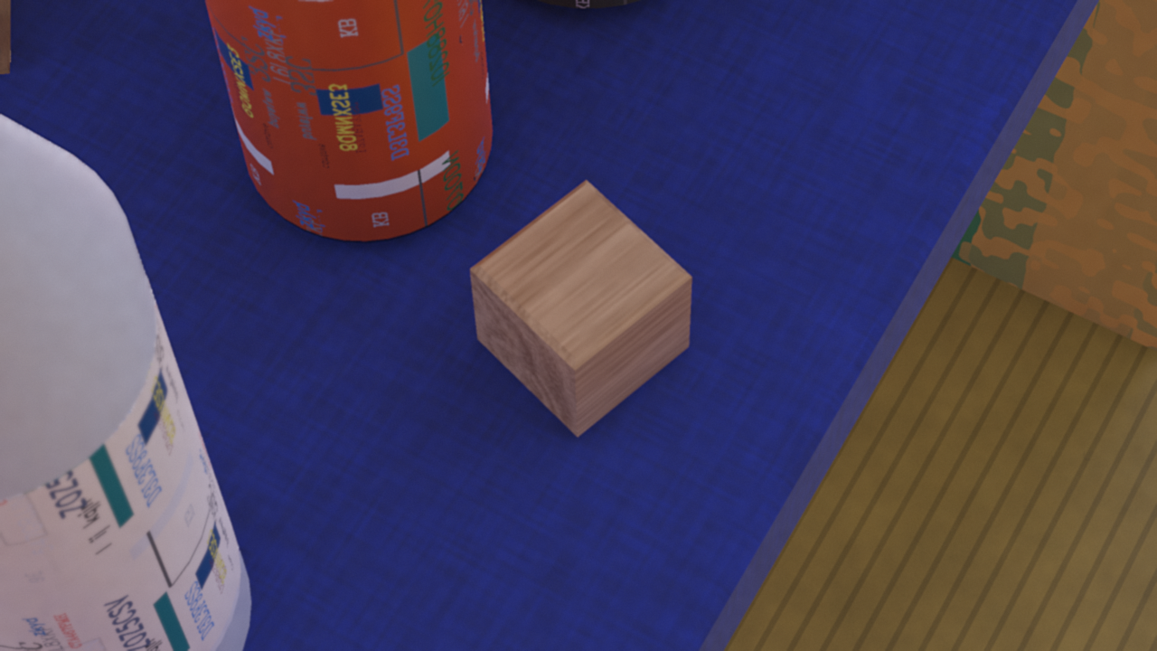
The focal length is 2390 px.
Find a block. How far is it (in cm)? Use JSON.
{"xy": [581, 306], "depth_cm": 45.8}
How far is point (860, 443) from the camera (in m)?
1.404
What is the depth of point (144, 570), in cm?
39.6
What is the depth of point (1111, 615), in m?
1.348
